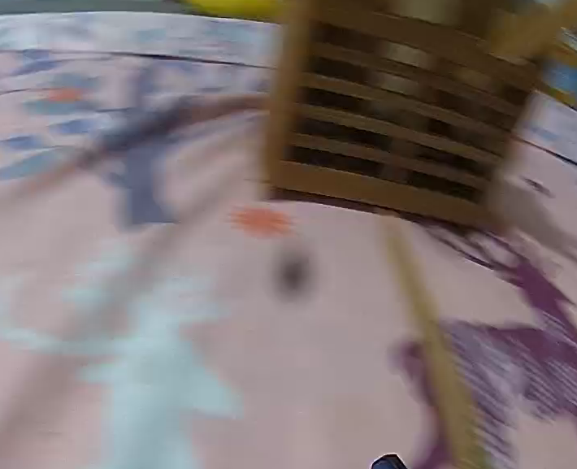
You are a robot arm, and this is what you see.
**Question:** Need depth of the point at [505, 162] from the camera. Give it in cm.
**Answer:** Close to 29.0 cm.

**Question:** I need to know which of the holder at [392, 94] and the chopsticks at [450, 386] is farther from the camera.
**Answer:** The holder, it's more distant.

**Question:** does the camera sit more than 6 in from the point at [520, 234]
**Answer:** Yes

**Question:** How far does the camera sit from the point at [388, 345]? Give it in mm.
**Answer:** Somewhere near 214 mm.

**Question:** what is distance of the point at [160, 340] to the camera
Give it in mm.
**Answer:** Approximately 181 mm.

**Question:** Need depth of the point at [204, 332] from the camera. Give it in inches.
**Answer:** About 7.5 in from the camera.

